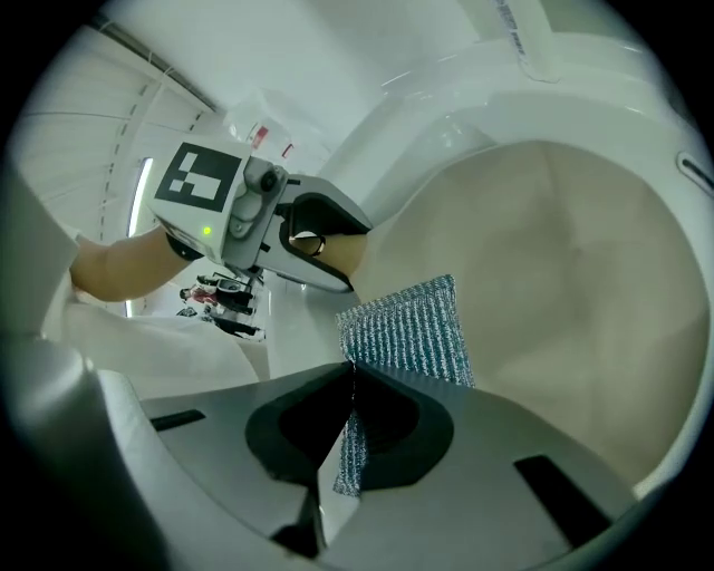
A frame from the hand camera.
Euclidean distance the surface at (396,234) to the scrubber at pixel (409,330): 9.6 cm
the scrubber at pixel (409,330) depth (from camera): 10.8 cm
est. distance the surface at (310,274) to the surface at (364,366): 8.8 cm
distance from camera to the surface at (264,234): 13.2 cm
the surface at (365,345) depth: 11.9 cm
